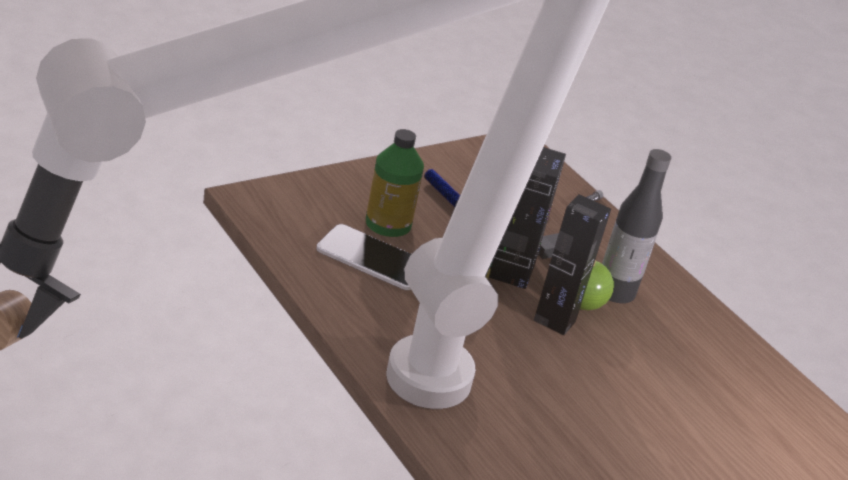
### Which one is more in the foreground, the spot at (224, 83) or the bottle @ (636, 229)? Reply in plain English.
The closer one is the spot at (224, 83).

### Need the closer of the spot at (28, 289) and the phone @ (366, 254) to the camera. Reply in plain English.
The phone @ (366, 254), by the look of it.

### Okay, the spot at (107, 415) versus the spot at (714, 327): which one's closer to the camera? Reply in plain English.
Pretty sure it's the spot at (714, 327).

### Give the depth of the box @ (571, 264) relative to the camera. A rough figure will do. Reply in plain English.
6 feet or so.

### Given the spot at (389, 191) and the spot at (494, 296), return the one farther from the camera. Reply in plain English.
The spot at (389, 191) is further.

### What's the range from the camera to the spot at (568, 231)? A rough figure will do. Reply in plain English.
Somewhere near 5 feet.

